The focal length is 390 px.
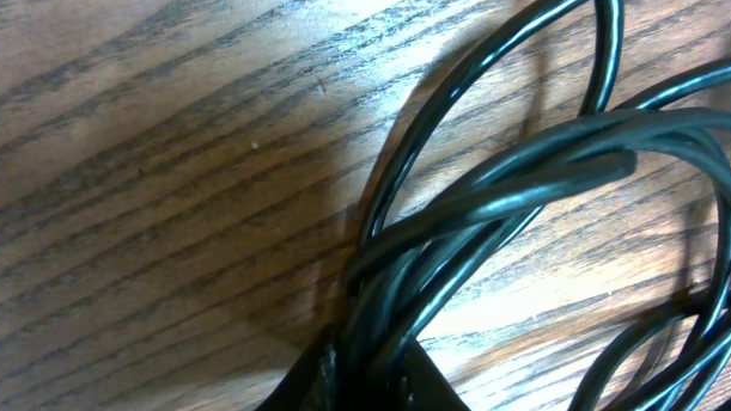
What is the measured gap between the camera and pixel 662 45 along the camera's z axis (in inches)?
3.80

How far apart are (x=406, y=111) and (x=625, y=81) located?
0.06 meters

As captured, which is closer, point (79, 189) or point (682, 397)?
point (79, 189)

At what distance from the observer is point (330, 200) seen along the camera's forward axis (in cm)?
9.0

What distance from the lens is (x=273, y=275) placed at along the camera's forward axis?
0.298 feet

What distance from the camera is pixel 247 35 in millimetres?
79

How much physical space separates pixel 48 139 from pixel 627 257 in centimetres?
14.4

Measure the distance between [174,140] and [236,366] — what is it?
0.181 ft

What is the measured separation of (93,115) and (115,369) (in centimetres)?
5.7

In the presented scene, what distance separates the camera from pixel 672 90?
88mm

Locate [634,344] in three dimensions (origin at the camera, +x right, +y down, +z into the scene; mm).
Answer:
(78, 40, 110)

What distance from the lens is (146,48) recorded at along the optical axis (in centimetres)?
7.6

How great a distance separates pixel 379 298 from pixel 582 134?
50 millimetres

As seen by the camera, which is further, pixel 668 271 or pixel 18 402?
pixel 668 271

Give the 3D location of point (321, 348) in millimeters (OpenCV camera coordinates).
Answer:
(-9, 29, 77)

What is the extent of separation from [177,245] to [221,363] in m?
0.03

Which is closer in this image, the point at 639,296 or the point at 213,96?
the point at 213,96

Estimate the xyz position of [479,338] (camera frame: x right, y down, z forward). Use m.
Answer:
(0.031, 0.036, 0.105)

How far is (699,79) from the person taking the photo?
0.296 feet

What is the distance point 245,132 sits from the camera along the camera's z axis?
0.273ft

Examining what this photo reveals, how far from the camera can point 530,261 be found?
4.06 inches
